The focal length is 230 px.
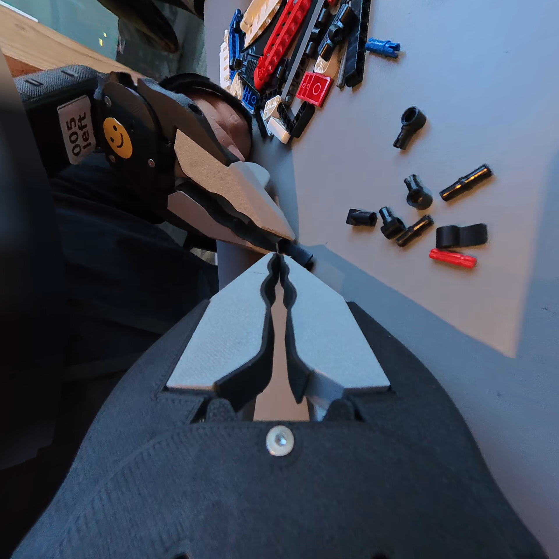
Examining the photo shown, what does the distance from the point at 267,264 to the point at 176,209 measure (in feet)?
0.371

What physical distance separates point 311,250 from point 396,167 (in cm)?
6.8

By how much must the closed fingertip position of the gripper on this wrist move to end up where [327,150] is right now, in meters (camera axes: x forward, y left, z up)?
(0.002, -0.032, 0.071)

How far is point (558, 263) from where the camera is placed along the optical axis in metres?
0.072

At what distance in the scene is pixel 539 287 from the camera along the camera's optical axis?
0.075 metres

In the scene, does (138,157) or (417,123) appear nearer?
(417,123)

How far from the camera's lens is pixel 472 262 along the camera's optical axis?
0.086 m

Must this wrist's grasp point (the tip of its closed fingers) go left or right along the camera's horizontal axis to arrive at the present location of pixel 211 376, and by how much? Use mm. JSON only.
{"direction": "left", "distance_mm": 19}

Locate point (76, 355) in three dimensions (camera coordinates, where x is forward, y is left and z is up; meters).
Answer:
(0.257, 0.222, -0.083)

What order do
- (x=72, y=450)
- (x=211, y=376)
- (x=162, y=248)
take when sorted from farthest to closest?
1. (x=162, y=248)
2. (x=72, y=450)
3. (x=211, y=376)

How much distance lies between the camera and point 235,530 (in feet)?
0.127

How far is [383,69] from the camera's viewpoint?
0.411 feet

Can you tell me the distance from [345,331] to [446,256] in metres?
0.052

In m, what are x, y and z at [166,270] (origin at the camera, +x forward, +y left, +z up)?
(0.342, 0.165, 0.014)

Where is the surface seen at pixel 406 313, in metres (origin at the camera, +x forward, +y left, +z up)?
(0.107, -0.058, -0.016)

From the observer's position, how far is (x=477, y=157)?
9.0 centimetres

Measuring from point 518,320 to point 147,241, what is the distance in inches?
14.81

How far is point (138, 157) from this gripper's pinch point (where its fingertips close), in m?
0.127

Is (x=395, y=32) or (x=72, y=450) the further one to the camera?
(x=72, y=450)

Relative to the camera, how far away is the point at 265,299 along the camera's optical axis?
0.323ft

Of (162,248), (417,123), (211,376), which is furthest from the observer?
(162,248)

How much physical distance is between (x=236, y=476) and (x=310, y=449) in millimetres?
15

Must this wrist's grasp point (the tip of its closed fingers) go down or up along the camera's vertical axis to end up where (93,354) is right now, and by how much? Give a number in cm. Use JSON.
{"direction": "down", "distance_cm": 9.9}

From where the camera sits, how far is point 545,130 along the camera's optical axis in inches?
2.98

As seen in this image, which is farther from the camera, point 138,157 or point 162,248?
point 162,248

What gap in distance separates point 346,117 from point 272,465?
0.172 m

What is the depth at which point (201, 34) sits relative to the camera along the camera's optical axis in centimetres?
259.3
